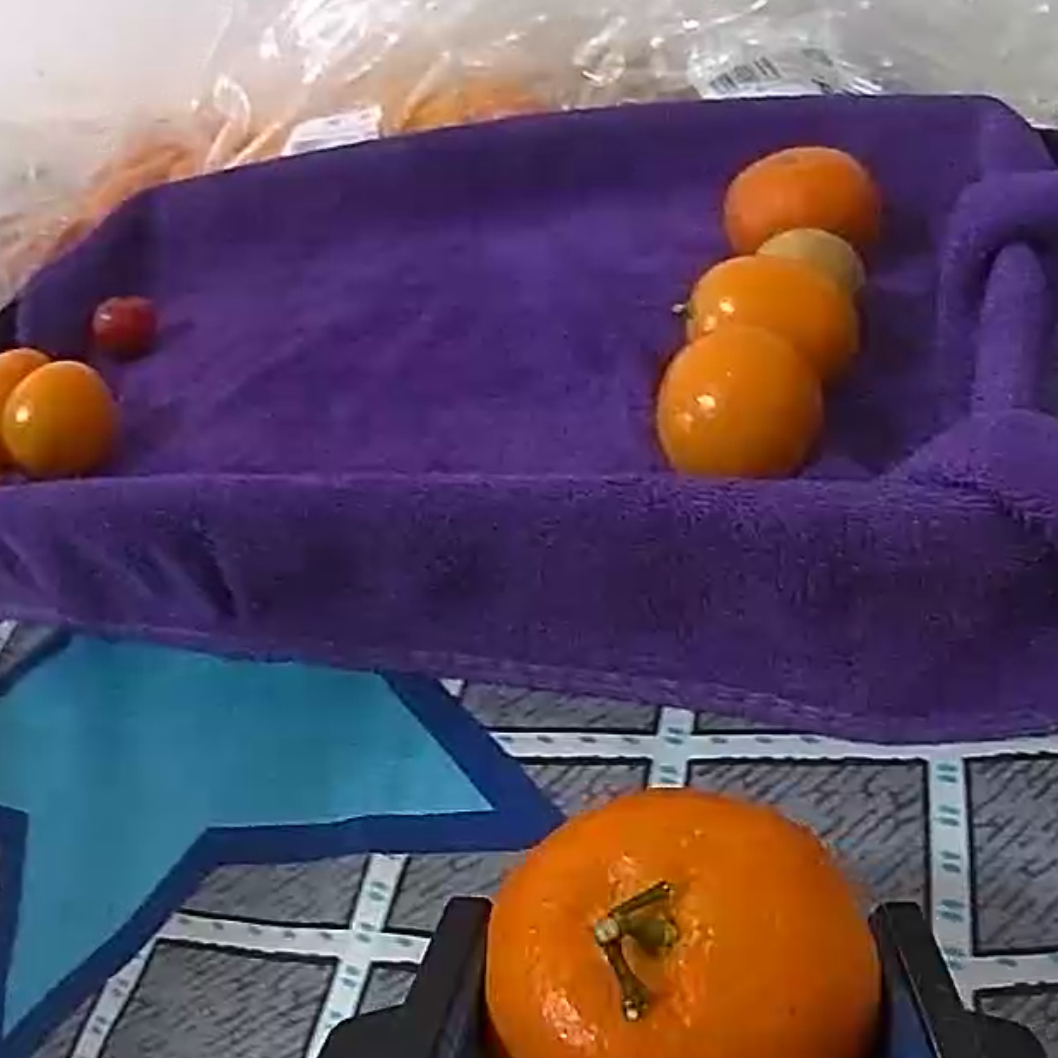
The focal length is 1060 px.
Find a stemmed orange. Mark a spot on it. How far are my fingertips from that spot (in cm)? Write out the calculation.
Where the fingertips would meet: pixel (694, 950), depth ≈ 12.9 cm
Stemmed orange: pixel (682, 981), depth ≈ 9.2 cm
Ahead = object depth − fingertip depth = 9.2 − 12.9 = -3.7 cm
Right of the fingertips ≈ -0.1 cm
Down from the fingertips ≈ -0.8 cm
Straight-line distance = √(ahead² + right² + down²) = √((-3.7)² + (-0.1)² + (-0.8)²) = 3.8 cm
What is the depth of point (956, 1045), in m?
0.087
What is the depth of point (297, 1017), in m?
0.140
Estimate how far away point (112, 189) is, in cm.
38.3
